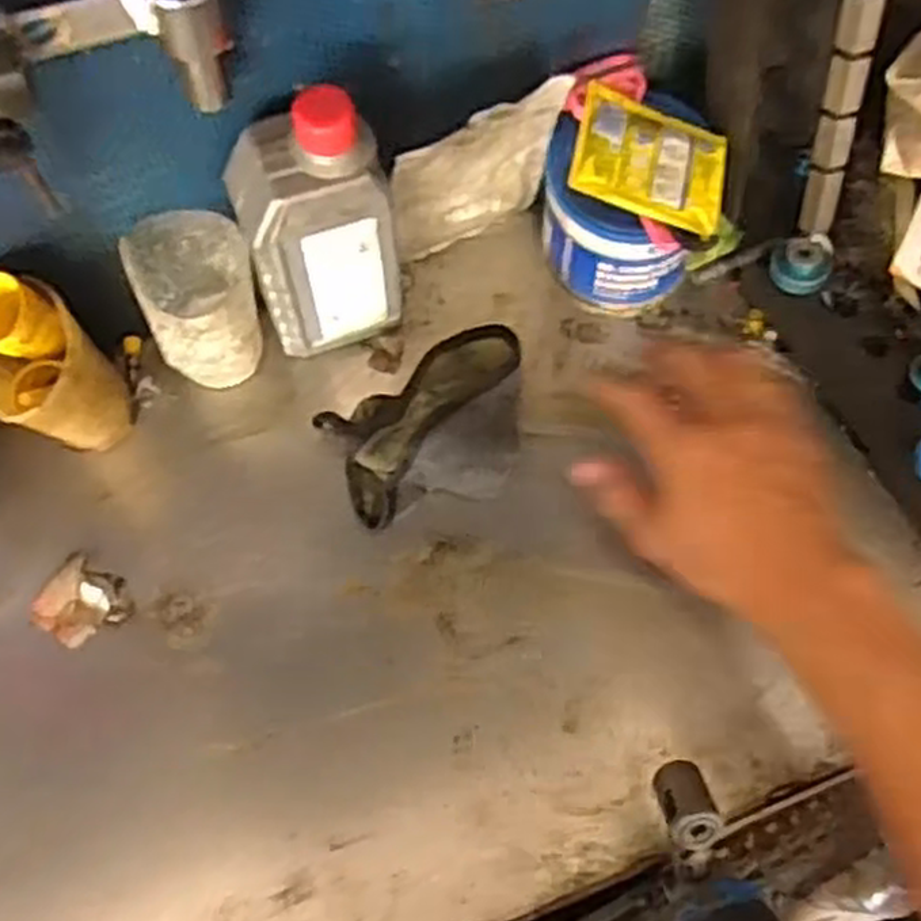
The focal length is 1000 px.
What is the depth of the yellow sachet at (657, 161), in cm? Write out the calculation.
Endpoints: (577, 133), (723, 190)
Real size ~ 9.1 cm
Size in pixels = sqrt((723 - 577)**2 + (190 - 133)**2) = 157 px
Depth = focal length * real size / size in pixels = 1000 * 9.1 / 157 = 58.0 cm
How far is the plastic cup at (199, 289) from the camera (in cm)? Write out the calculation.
Endpoints: (169, 211), (228, 389)
Real size ~ 11.4 cm
Size in pixels = sqrt((228 - 169)**2 + (389 - 211)**2) = 188 px
Depth = focal length * real size / size in pixels = 1000 * 11.4 / 188 = 60.6 cm
